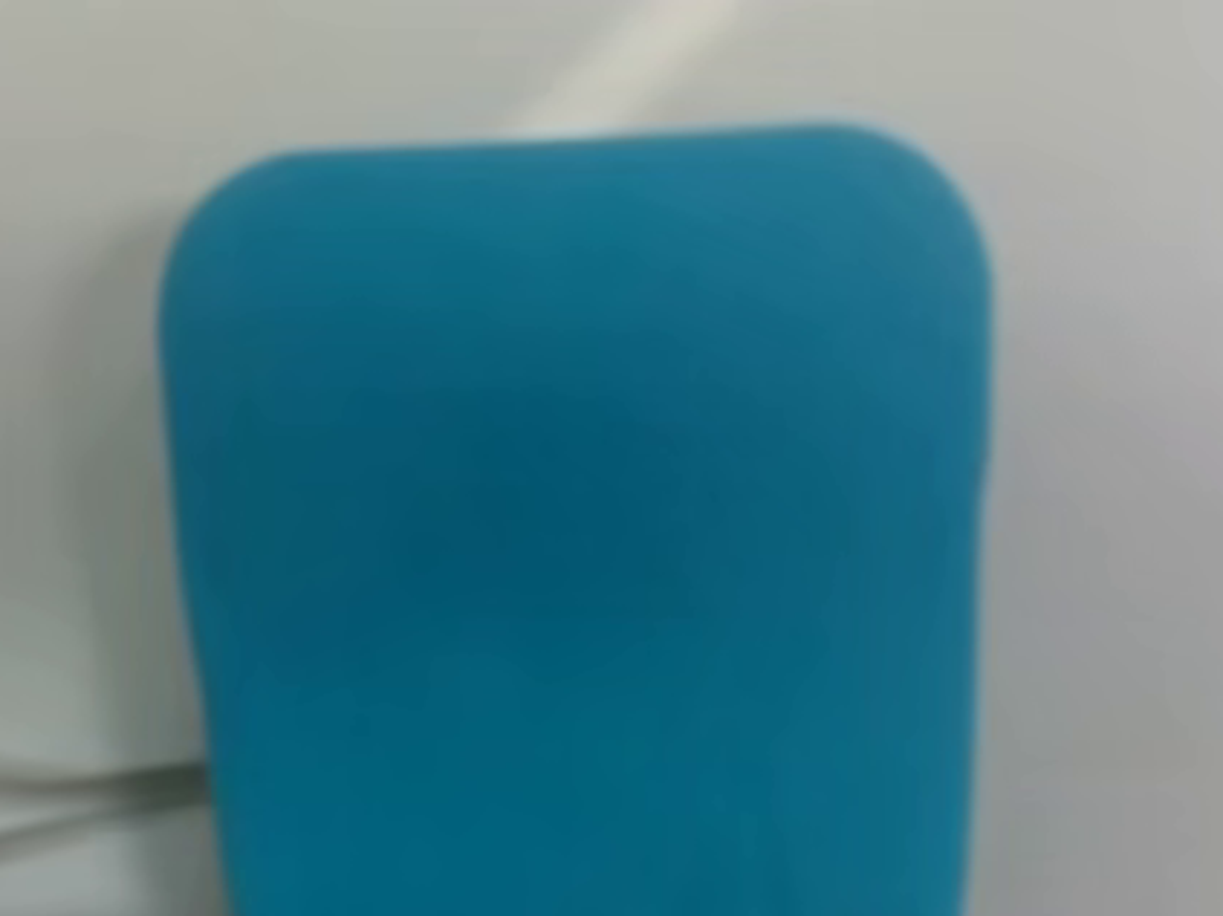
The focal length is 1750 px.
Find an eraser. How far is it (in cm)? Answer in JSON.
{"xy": [576, 579], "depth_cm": 11.4}
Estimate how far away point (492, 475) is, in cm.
11.3
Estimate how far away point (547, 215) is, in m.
0.11
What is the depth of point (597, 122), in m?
0.13
